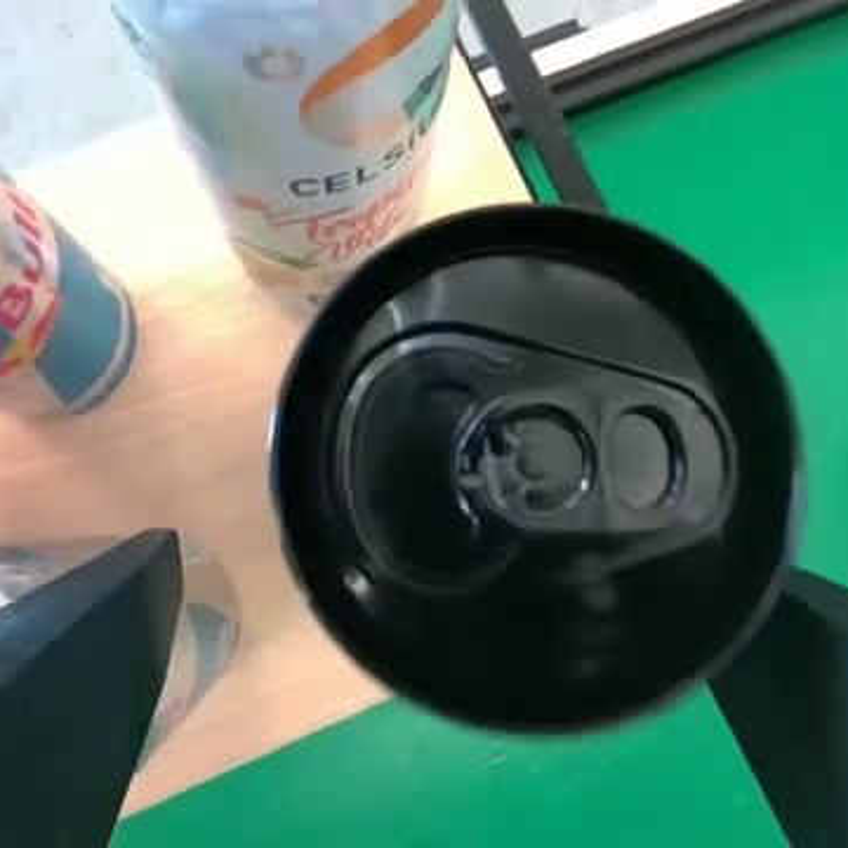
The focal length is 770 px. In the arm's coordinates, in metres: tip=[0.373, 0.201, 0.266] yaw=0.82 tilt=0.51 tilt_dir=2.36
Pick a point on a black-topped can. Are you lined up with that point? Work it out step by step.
Black-topped can: pixel (535, 444)
Spot straight below the gripper: (432, 564)
Offset right in the picture ≈ 0.010 m
Offset up in the picture ≈ 0.013 m
Picture right, in the arm's axes = (cos(yaw), sin(yaw)) = (cos(0.82), sin(0.82)) = (0.682, 0.731)
Picture up, in the arm's axes = (-sin(yaw), cos(yaw)) = (-0.731, 0.682)
Move = offset right * picture right + offset up * picture up = 0.010 * (0.682, 0.731) + 0.013 * (-0.731, 0.682) = (-0.003, 0.016) m
Goal = tip + move = (0.373, 0.201) + (-0.003, 0.016) = (0.370, 0.217) m
Distance to move = sqrt((-0.003)^2 + 0.016^2) = 0.016 m
Lined up (within 0.02 m)? 0.016 < 0.02, so yes
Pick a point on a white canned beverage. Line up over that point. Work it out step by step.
White canned beverage: pixel (300, 81)
Spot straight below the gripper: (432, 564)
Offset right in the picture ≈ -0.019 m
Offset up in the picture ≈ 0.066 m
Picture right, in the arm's axes = (cos(yaw), sin(yaw)) = (cos(0.82), sin(0.82)) = (0.682, 0.731)
Picture up, in the arm's axes = (-sin(yaw), cos(yaw)) = (-0.731, 0.682)
Move = offset right * picture right + offset up * picture up = -0.019 * (0.682, 0.731) + 0.066 * (-0.731, 0.682) = (-0.061, 0.031) m
Goal = tip + move = (0.373, 0.201) + (-0.061, 0.031) = (0.312, 0.232) m
Distance to move = sqrt((-0.061)^2 + 0.031^2) = 0.068 m
Already lined up (within 0.02 m)? 0.068 >= 0.02, so no
